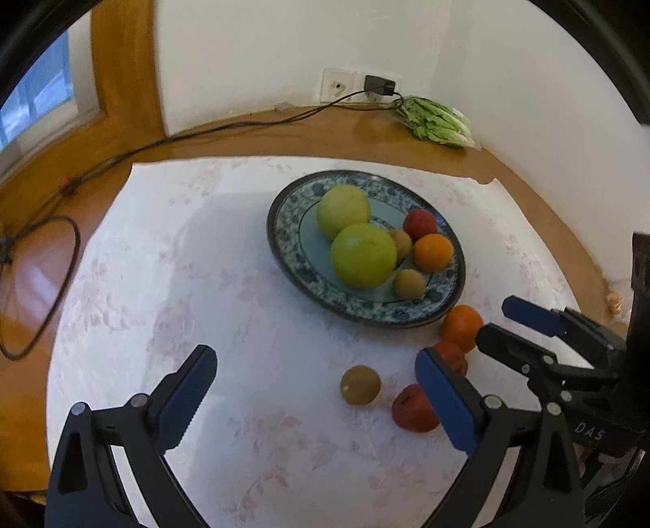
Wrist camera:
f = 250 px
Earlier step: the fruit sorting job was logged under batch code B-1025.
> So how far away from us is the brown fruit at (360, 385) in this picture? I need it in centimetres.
roughly 12.7 cm
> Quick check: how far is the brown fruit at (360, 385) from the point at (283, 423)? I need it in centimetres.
roughly 5.0 cm
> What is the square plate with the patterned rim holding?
The plate is actually round, and it holds several fruits.
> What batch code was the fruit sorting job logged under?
The fruit sorting job was logged under batch code B-1025.
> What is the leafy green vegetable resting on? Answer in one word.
Table
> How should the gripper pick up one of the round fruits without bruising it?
Grip it gently around its sides
